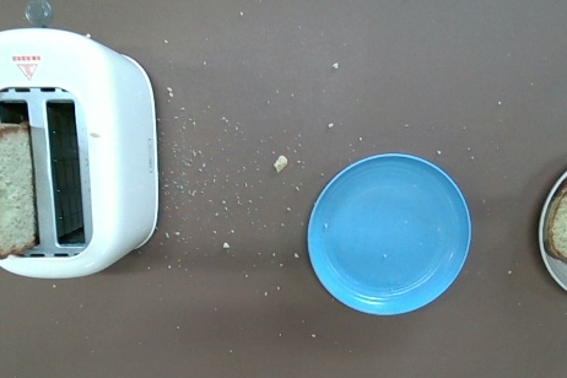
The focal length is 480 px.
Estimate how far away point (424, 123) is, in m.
0.574
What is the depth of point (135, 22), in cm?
55.0
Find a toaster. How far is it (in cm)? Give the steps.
Pixel: (84, 97)
Edge pixels: (52, 30), (76, 277)
Apparent span = √((76 − 52)² + (277 − 30)²) = 248 px
True span ≈ 21.6 cm
Distance from the camera = focal length × true span ÷ apparent span = 480 × 21.6 ÷ 248 = 41.8 cm
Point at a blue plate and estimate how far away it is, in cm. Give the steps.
Pixel: (389, 222)
Edge pixels: (331, 293), (447, 176)
Apparent span = √((447 − 331)² + (293 − 176)²) = 165 px
True span ≈ 19.7 cm
Distance from the camera = focal length × true span ÷ apparent span = 480 × 19.7 ÷ 165 = 57.3 cm
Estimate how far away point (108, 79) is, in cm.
41.8
